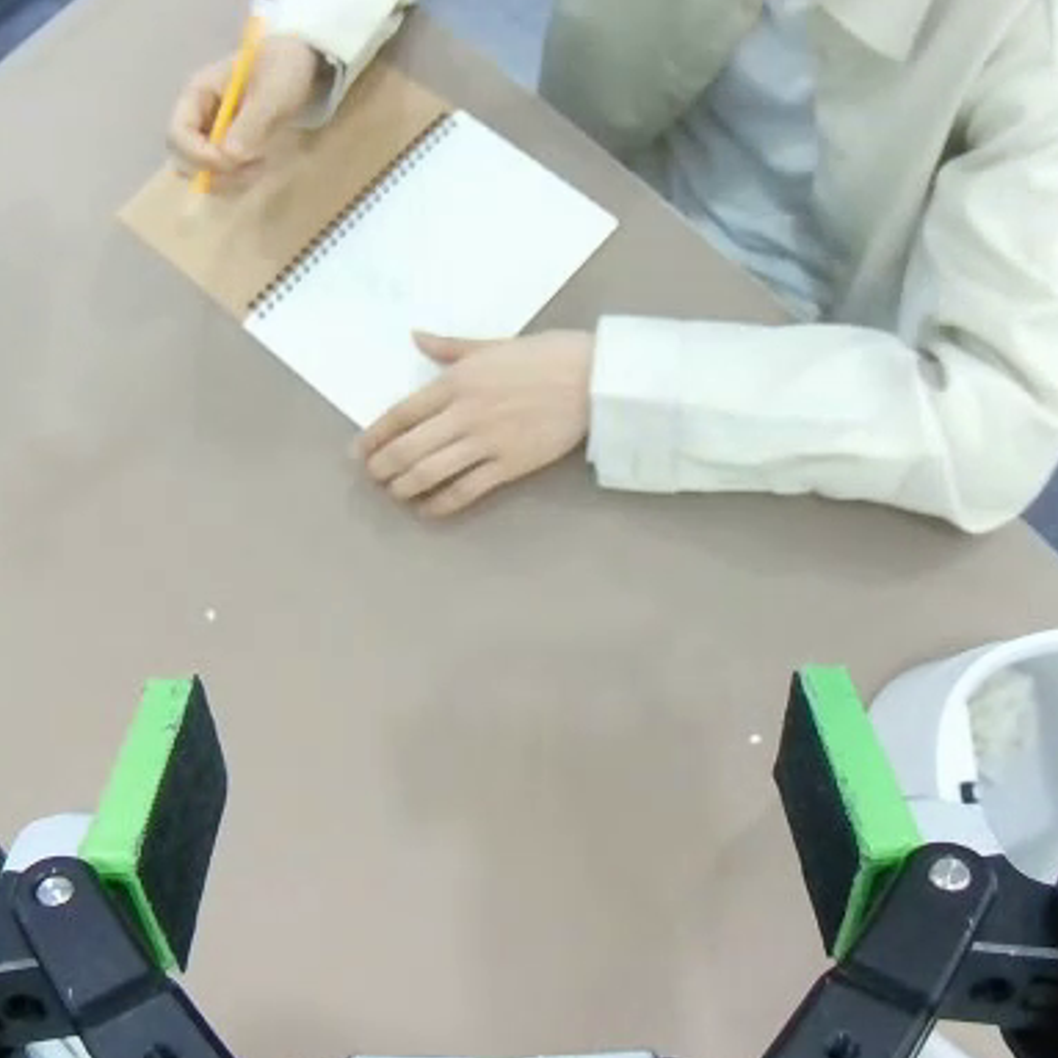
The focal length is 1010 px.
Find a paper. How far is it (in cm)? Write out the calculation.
Location: (470, 236)
Edges: (316, 389), (541, 168)
Apparent span = sqrt((541 - 316)^2 + (389 - 168)^2) = 315 px
True span: about 20.7 cm
Distance from the camera = focal length * true span / apparent span = 1010 * 20.7 / 315 = 66.4 cm
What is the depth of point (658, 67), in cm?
70.3
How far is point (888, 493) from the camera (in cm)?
54.5
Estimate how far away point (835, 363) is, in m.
0.539
